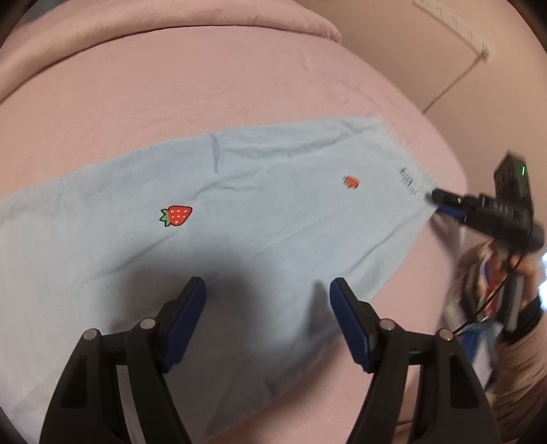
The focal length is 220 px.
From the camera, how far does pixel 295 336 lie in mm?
119

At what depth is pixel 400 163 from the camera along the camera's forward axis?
0.242m

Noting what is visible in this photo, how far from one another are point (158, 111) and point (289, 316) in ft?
0.678

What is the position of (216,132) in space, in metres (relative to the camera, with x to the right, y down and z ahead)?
(-0.048, -0.076, 0.168)

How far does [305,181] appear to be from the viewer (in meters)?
0.171

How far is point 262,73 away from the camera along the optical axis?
248 millimetres

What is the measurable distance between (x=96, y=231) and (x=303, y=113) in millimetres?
232

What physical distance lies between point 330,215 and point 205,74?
0.224 m

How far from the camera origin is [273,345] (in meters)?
0.113

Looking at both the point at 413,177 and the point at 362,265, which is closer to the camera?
the point at 362,265

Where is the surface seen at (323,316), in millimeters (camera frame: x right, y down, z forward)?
(32, 61, 129)

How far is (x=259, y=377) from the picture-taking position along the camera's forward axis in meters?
0.102

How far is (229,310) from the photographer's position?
0.114m

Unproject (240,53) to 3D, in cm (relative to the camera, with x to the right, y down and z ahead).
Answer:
(-5.2, -26.9, 26.6)

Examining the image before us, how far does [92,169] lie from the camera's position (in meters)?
0.114

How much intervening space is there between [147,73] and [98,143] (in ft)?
0.424

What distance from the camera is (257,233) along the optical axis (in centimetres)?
13.8

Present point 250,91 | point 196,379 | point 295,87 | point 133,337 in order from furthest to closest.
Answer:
point 295,87, point 250,91, point 196,379, point 133,337

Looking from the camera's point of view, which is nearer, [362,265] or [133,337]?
[133,337]

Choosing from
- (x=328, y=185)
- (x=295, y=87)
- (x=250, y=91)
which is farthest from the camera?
(x=295, y=87)

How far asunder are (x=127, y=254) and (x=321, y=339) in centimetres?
13.0

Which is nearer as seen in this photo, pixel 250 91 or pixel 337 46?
pixel 250 91

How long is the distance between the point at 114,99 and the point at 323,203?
0.239 metres
